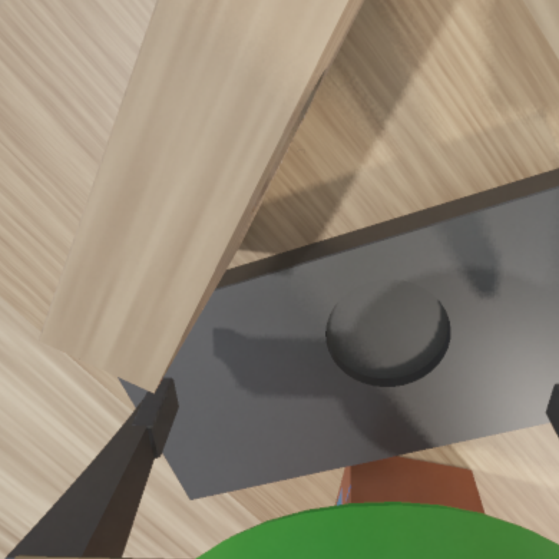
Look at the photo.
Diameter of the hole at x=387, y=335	4.2 centimetres
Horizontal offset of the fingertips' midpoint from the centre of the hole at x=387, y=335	1.0 centimetres
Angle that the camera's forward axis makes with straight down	26°
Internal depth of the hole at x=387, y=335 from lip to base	0.5 centimetres
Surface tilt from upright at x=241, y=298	90°
